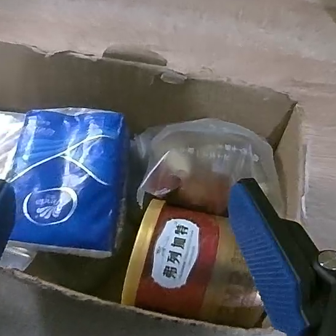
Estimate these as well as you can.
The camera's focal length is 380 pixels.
How far away from the viewer does pixel <259, 227> sit? No need to be exact. Say it as you would aloud. Ten centimetres
Can you tell if pixel <274, 237> is more than 6 centimetres away from the camera? Yes
nearer the camera? pixel <95, 254> or pixel <68, 84> Pixel <95, 254>
At what distance from the camera does pixel <78, 26> appear? No need to be exact. Say it as you would aloud. Thirty-three centimetres
Determine the distance from pixel <78, 26> to pixel <259, 227>. No need to be exact. Say it as you would aloud. Twenty-nine centimetres
What is the direct line distance between pixel <95, 254> and pixel <274, 237>? No need to be exact. Say it as you would aloud. Ten centimetres
What is the distance between pixel <14, 159> and pixel <68, 84>, measured point to point? No need to be exact. Say it as you would aloud. Six centimetres
